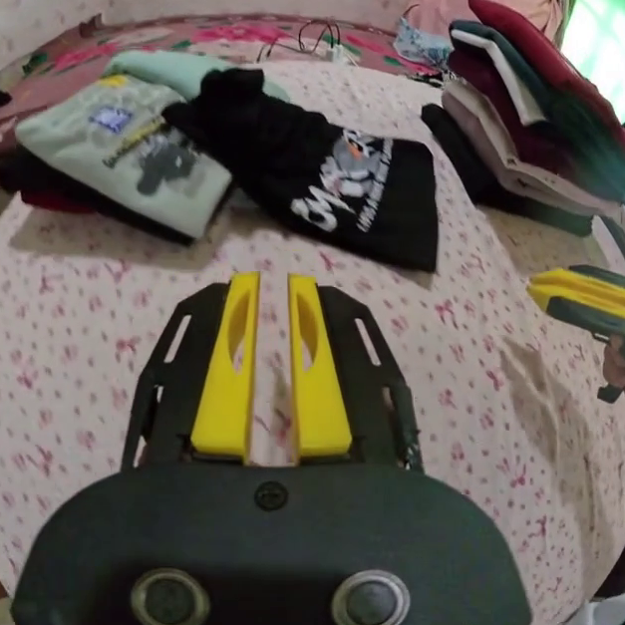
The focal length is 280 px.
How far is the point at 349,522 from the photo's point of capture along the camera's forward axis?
0.047 metres

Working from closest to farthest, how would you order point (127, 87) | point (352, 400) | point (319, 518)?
point (319, 518)
point (352, 400)
point (127, 87)

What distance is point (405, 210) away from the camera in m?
0.288

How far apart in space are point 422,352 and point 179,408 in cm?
22.0

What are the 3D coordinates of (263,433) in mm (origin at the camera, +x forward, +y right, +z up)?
(196, -34, -89)

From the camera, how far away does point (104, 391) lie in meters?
0.181

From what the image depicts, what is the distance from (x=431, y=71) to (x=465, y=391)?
137.7 centimetres

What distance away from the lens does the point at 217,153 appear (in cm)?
21.6

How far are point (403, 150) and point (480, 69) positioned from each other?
0.595 ft

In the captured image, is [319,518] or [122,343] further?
[122,343]

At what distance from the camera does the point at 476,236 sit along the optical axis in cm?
32.1

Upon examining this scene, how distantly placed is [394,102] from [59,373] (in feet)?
2.257

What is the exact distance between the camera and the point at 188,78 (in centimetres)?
21.7

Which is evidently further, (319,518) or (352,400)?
(352,400)

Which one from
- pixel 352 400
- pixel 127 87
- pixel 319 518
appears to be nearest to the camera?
pixel 319 518

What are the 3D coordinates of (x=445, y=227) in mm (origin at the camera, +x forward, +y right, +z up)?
(317, 165, 99)

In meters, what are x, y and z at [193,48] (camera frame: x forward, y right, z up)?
(0.695, -0.423, 0.997)

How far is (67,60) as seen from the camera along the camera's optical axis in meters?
0.673

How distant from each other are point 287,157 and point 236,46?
3.163ft

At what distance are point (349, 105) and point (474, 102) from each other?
0.739ft

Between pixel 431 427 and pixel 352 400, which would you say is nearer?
pixel 352 400

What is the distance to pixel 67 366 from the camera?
18.0 centimetres

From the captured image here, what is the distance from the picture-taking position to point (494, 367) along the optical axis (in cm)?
24.8
